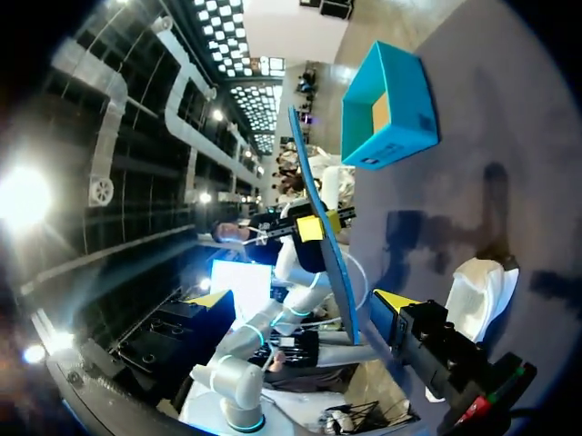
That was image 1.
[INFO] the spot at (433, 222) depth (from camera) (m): 0.37
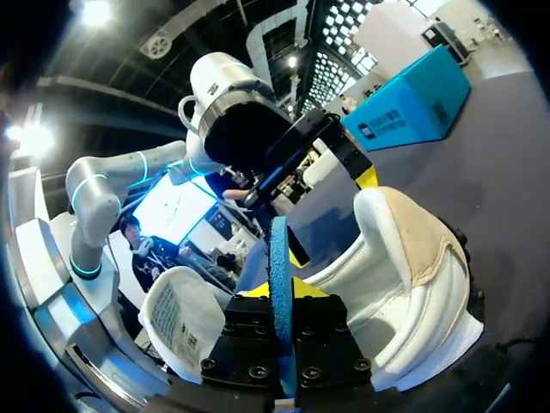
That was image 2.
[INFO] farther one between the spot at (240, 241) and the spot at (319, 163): spot at (240, 241)
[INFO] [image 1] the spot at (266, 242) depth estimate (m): 1.58
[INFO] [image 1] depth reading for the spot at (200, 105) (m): 4.91
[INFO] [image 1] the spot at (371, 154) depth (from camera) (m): 0.51
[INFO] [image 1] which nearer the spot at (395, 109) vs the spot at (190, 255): spot at (395, 109)
